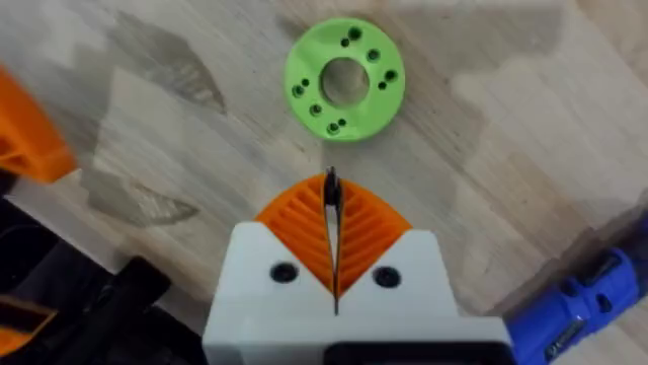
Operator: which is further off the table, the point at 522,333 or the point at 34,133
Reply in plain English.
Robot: It's the point at 34,133.
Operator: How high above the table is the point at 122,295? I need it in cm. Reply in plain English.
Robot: It's 2.9 cm up.
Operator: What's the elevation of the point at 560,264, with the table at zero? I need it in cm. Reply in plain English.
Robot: It's 0.0 cm up.
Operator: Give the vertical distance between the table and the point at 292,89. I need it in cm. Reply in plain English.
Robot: Its height is 1.7 cm.
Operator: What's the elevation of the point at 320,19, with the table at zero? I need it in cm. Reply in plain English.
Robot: It's 0.0 cm up.
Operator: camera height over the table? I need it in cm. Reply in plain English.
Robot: It's 30.8 cm up.
